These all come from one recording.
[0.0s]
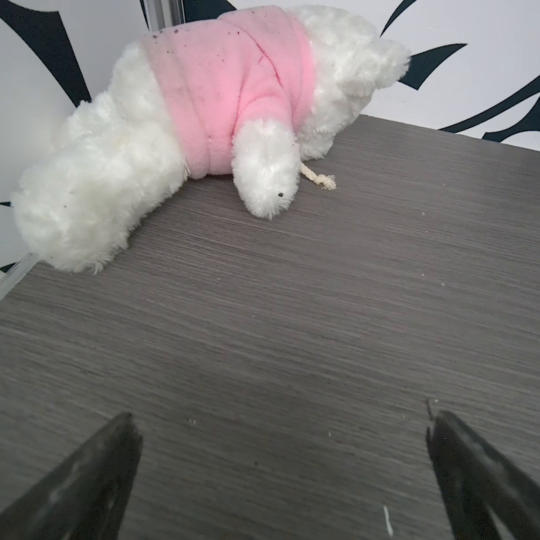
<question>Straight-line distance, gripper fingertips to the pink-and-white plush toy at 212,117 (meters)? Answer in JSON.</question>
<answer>{"estimate_m": 0.193}</answer>
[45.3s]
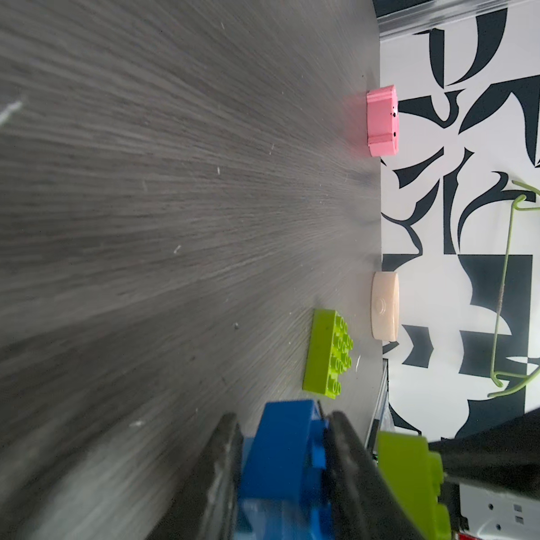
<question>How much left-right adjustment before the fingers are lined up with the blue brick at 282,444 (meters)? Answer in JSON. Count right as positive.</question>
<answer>{"right_m": 0.001}</answer>
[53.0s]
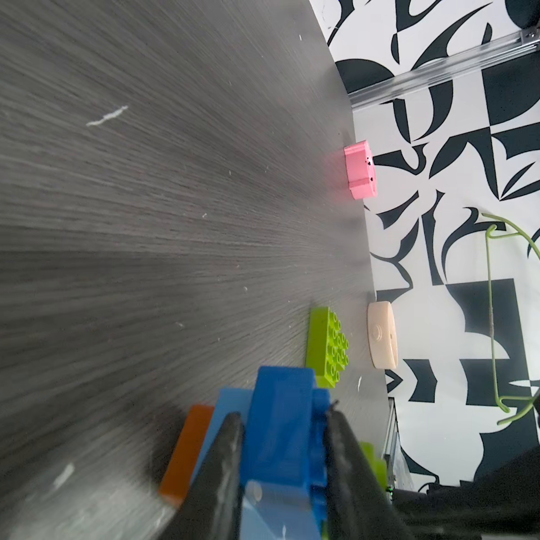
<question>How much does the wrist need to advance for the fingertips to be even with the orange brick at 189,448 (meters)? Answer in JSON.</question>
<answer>{"estimate_m": 0.013}</answer>
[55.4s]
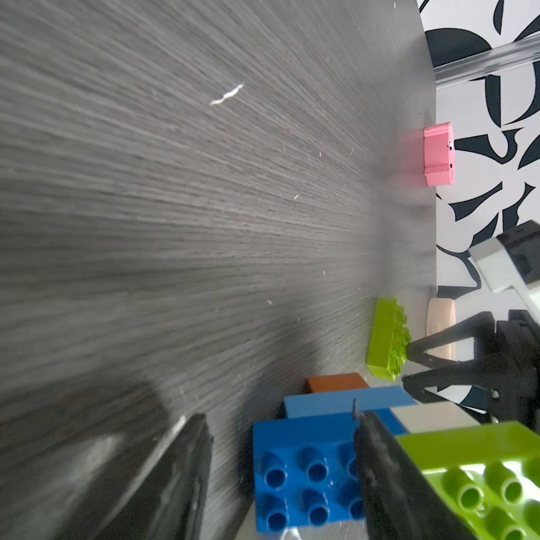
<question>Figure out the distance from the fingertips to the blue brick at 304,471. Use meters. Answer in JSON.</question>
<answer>{"estimate_m": 0.030}</answer>
